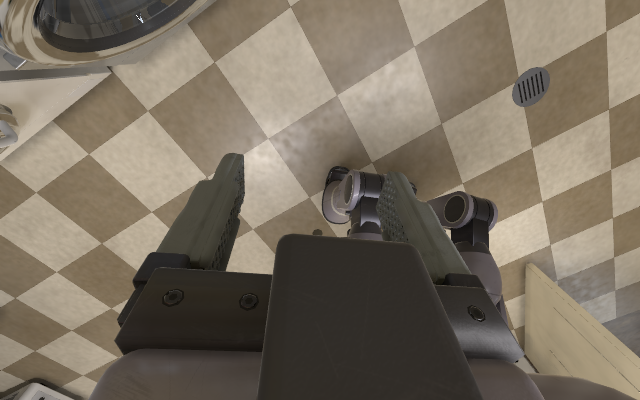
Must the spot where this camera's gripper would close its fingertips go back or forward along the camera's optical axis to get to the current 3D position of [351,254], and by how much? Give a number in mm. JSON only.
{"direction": "back", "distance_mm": 104}

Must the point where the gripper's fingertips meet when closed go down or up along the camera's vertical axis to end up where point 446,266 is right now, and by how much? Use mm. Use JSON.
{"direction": "down", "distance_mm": 35}

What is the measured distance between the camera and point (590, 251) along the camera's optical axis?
1429 millimetres

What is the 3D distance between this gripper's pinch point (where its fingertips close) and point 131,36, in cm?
67.9

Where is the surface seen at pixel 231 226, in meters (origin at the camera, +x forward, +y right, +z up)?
(0.129, -0.043, -0.013)

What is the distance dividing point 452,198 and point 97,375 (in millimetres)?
2258

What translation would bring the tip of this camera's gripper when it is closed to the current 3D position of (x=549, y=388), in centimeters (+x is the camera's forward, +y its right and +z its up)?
(17.1, 28.8, -24.4)

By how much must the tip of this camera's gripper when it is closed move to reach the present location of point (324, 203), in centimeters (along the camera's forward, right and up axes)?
(86.0, 2.0, -2.4)

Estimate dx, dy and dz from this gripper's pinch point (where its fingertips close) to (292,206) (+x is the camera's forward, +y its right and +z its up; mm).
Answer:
(1018, -119, -39)

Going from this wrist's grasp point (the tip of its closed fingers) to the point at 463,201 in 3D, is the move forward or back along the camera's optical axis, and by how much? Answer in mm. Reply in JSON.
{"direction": "forward", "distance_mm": 581}

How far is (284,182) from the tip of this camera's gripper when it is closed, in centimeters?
97.4

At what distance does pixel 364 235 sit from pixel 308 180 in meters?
0.55

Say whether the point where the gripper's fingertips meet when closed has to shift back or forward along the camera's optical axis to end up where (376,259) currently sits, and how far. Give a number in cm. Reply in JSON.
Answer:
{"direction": "back", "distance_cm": 10.4}

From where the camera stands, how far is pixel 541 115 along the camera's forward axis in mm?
1056

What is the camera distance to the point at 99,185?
1071mm

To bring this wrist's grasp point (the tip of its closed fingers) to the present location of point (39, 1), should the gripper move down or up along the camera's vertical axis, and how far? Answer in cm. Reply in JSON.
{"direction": "up", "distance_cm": 22.7}

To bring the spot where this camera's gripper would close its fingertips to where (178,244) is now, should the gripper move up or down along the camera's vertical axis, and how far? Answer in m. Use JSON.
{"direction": "down", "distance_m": 0.025}

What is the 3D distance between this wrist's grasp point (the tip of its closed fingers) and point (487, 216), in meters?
0.74

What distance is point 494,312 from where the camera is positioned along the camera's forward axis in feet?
0.24

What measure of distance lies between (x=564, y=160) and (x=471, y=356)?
4.977 feet
